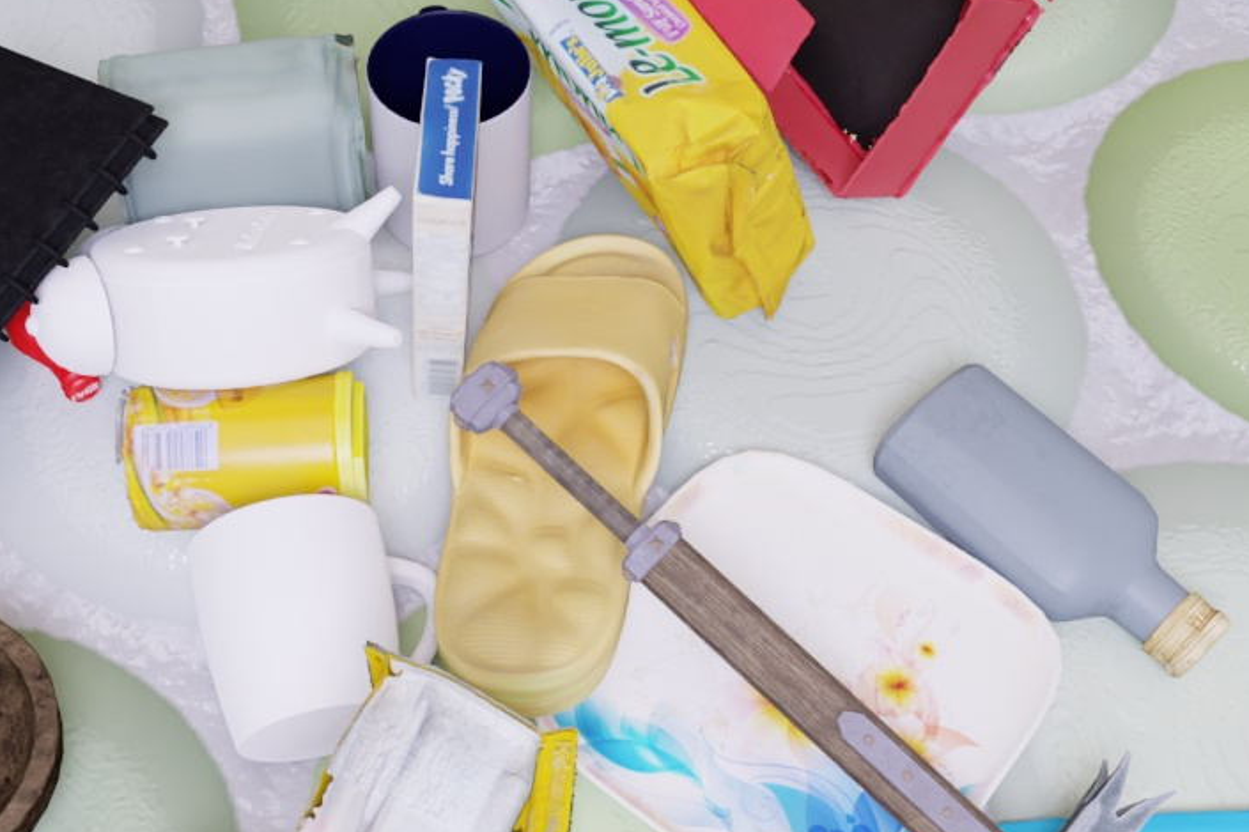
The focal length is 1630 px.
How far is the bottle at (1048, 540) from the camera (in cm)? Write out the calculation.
Edge pixels: (911, 407), (1213, 645)
Real size ≈ 17.1 cm
Size in the image = √((1213 − 911)² + (645 − 407)²) = 385 px
Depth = focal length × real size / size in the image = 1630 × 17.1 / 385 = 72.4 cm
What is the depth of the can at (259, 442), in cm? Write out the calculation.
Edge pixels: (121, 462), (368, 442)
Real size ≈ 11.0 cm
Size in the image = √((368 − 121)² + (462 − 442)²) = 248 px
Depth = focal length × real size / size in the image = 1630 × 11.0 / 248 = 72.3 cm
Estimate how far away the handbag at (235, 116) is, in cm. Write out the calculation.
Edge pixels: (98, 82), (359, 82)
Real size ≈ 12.8 cm
Size in the image = 359 − 98 = 261 px
Depth = focal length × real size / size in the image = 1630 × 12.8 / 261 = 79.9 cm
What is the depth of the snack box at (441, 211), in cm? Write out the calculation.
Edge pixels: (452, 58), (432, 400)
Real size ≈ 15.6 cm
Size in the image = √((452 − 432)² + (400 − 58)²) = 343 px
Depth = focal length × real size / size in the image = 1630 × 15.6 / 343 = 74.1 cm
